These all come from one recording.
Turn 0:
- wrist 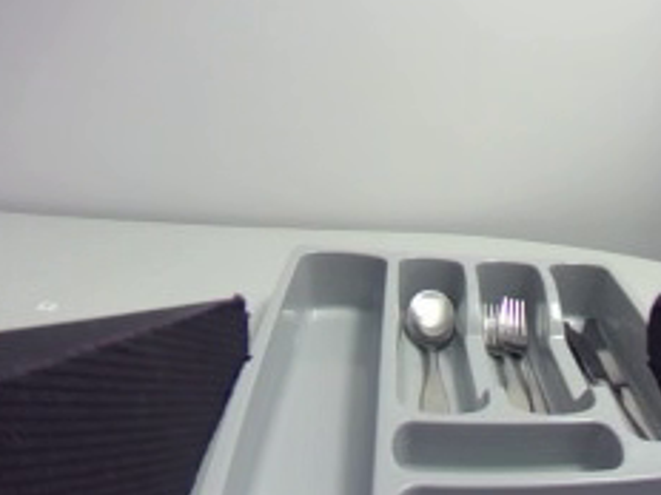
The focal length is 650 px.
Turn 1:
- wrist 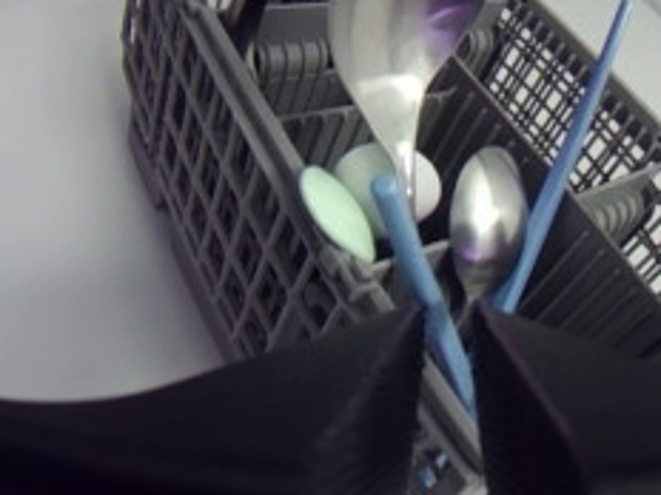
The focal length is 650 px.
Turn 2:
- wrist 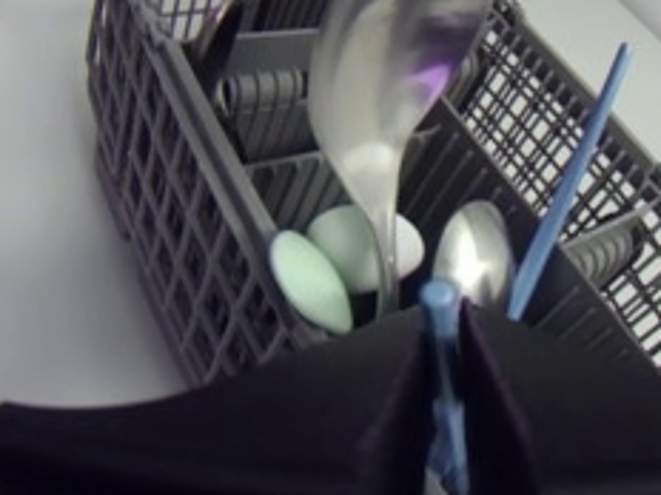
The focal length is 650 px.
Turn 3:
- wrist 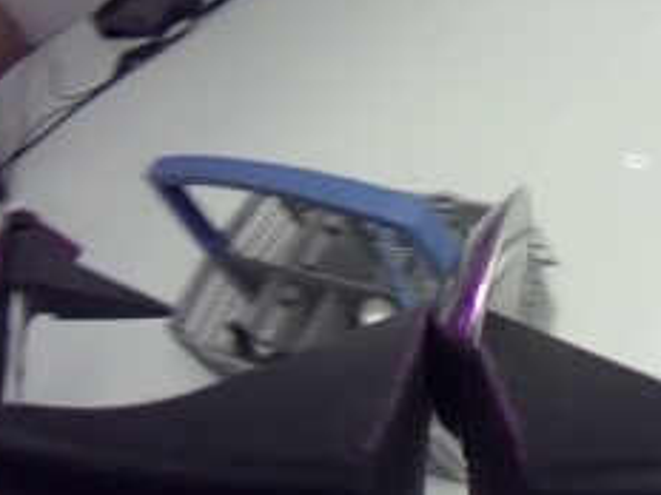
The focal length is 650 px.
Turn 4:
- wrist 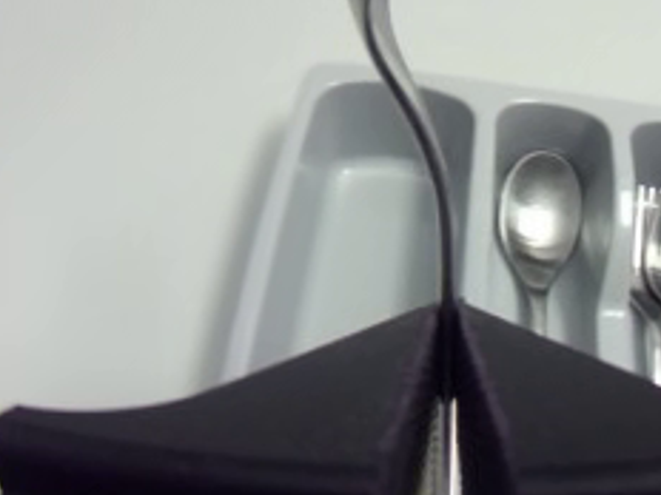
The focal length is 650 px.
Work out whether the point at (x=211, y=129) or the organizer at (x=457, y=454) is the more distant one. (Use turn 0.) the point at (x=211, y=129)
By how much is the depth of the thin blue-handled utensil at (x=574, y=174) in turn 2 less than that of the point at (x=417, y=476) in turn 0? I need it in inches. 5.9 in
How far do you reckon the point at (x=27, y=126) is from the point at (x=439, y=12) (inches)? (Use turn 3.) 32.9 in
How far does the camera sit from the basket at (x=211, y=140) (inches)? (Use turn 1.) 7.7 in
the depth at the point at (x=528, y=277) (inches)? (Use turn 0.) 21.5 in
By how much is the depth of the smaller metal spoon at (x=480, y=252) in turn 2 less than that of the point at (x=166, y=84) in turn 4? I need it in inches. 9.2 in
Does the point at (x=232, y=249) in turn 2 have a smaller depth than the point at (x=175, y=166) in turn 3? yes
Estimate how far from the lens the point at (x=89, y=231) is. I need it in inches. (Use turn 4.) 13.1 in
